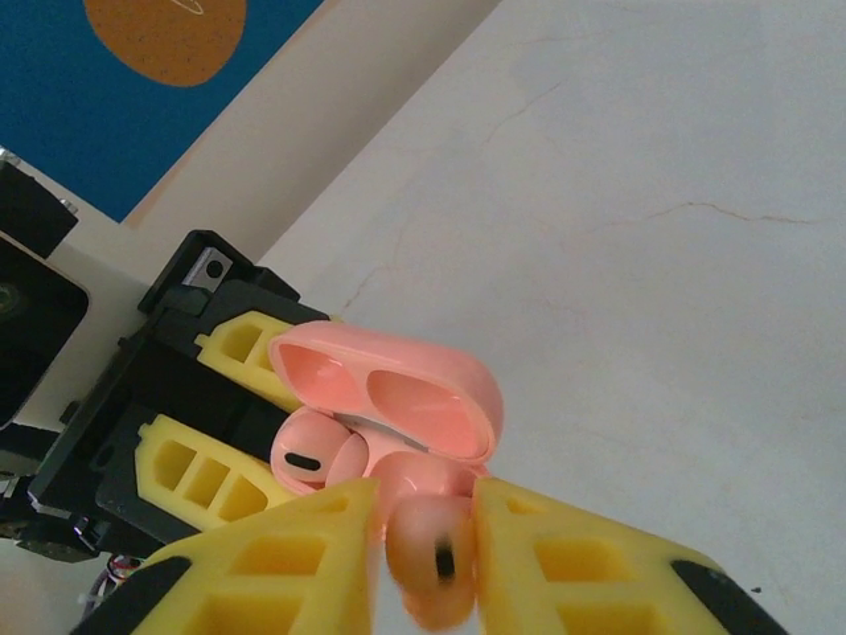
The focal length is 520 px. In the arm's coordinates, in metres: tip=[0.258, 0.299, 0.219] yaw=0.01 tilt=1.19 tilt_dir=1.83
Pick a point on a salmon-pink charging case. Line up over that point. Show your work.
Salmon-pink charging case: pixel (401, 410)
Where the gripper would land: (427, 503)
Error right in the image ≈ -0.005 m
Error up in the image ≈ 0.018 m
Image right, in the arm's axes = (cos(yaw), sin(yaw)) = (cos(0.01), sin(0.01)) = (1.000, 0.010)
Image up, in the arm's axes = (-sin(yaw), cos(yaw)) = (-0.010, 1.000)
Move = error right × image right + error up × image up = -0.005 × (1.000, 0.010) + 0.018 × (-0.010, 1.000) = (-0.005, 0.018) m
Goal = tip + move = (0.258, 0.299) + (-0.005, 0.018) = (0.253, 0.317) m
Distance to move = √((-0.005)² + 0.018²) = 0.019 m
Lined up before the move (within 0.02 m)? 0.019 < 0.02, so yes
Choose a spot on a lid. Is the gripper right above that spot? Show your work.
Lid: pixel (432, 393)
Where the gripper would land: (427, 503)
Error right in the image ≈ 0.004 m
Error up in the image ≈ 0.018 m
Image right, in the arm's axes = (cos(yaw), sin(yaw)) = (cos(0.01), sin(0.01)) = (1.000, 0.010)
Image up, in the arm's axes = (-sin(yaw), cos(yaw)) = (-0.010, 1.000)
Move = error right × image right + error up × image up = 0.004 × (1.000, 0.010) + 0.018 × (-0.010, 1.000) = (0.004, 0.018) m
Goal = tip + move = (0.258, 0.299) + (0.004, 0.018) = (0.262, 0.317) m
Distance to move = √(0.004² + 0.018²) = 0.018 m
Lined up (within 0.02 m)? 0.018 < 0.02, so yes
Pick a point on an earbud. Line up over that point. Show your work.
Earbud: pixel (315, 450)
Where the gripper would land: (427, 503)
Error right in the image ≈ -0.027 m
Error up in the image ≈ 0.014 m
Image right, in the arm's axes = (cos(yaw), sin(yaw)) = (cos(0.01), sin(0.01)) = (1.000, 0.010)
Image up, in the arm's axes = (-sin(yaw), cos(yaw)) = (-0.010, 1.000)
Move = error right × image right + error up × image up = -0.027 × (1.000, 0.010) + 0.014 × (-0.010, 1.000) = (-0.027, 0.014) m
Goal = tip + move = (0.258, 0.299) + (-0.027, 0.014) = (0.231, 0.313) m
Distance to move = √((-0.027)² + 0.014²) = 0.030 m
Lined up before the move (within 0.02 m)? 0.030 ≥ 0.02, so no
